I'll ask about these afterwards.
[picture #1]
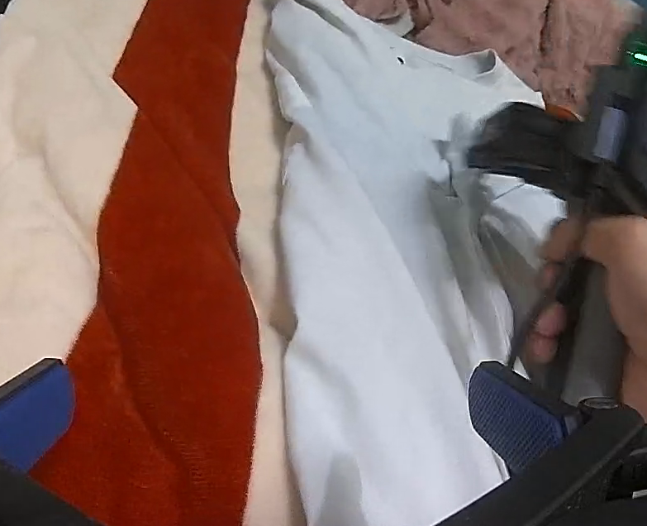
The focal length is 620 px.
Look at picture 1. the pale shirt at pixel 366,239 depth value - 13 inches
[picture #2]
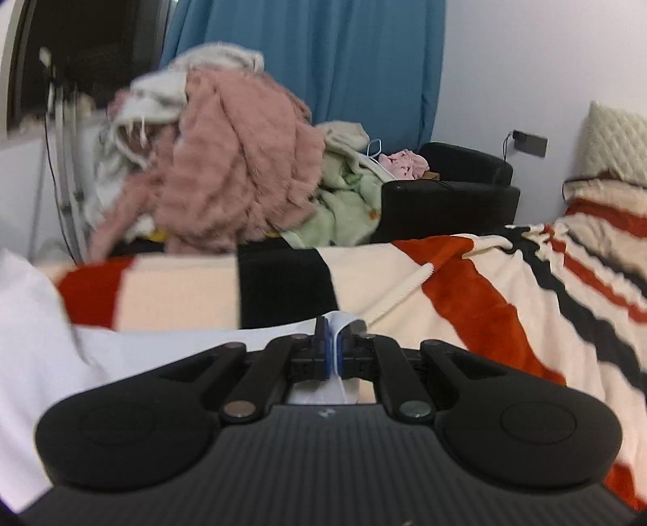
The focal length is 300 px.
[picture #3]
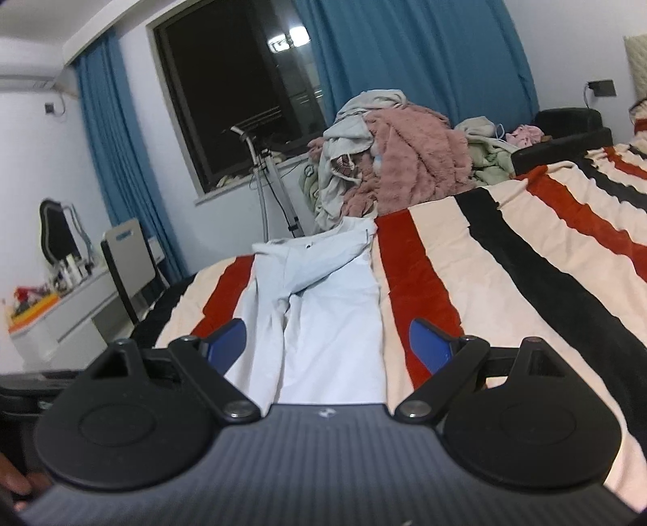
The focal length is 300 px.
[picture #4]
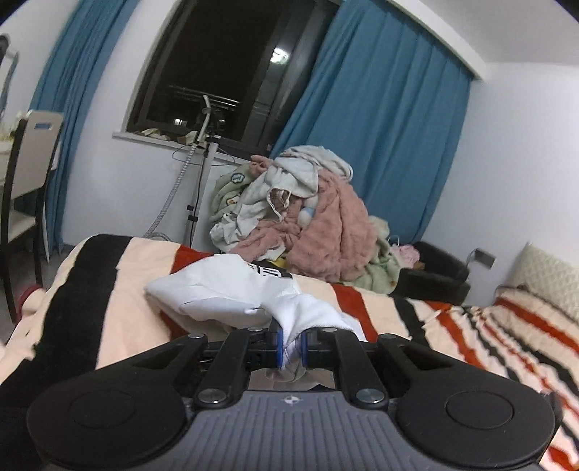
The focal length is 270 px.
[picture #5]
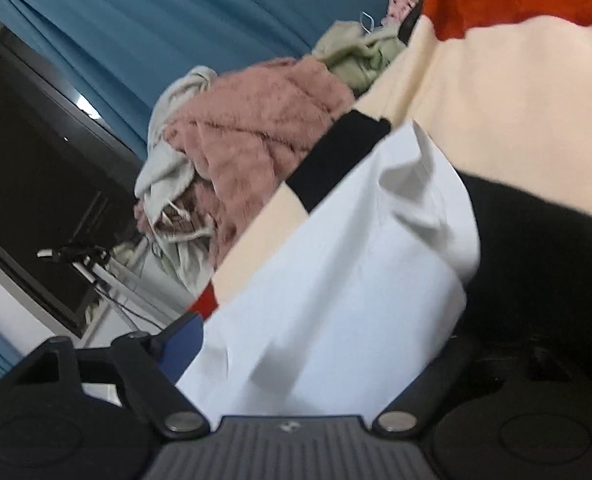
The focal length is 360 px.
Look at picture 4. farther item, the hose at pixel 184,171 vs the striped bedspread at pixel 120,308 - the hose
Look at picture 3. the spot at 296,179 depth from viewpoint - 67 inches
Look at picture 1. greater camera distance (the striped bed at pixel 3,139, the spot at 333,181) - the spot at 333,181
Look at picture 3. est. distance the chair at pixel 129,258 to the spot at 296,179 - 40 inches
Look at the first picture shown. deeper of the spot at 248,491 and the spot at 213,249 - the spot at 213,249
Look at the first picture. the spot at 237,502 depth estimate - 8 inches
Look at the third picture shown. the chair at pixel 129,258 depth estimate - 50 inches
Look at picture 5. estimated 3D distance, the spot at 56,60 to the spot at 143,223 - 34 inches
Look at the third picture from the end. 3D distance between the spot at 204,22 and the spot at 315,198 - 61 inches
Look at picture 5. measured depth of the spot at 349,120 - 12 inches
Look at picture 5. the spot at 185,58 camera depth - 50 inches
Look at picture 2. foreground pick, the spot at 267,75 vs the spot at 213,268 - the spot at 213,268
